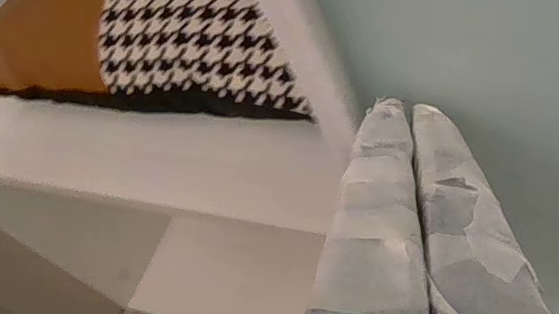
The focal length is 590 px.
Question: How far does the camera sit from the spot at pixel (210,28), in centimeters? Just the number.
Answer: 47.6

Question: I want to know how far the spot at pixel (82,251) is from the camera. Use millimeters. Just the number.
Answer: 951

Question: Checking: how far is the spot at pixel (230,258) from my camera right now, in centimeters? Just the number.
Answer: 105.4

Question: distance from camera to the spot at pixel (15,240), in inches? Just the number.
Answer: 34.1

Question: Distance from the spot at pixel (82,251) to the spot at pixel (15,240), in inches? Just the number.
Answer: 4.3

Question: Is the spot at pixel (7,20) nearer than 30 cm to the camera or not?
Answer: no

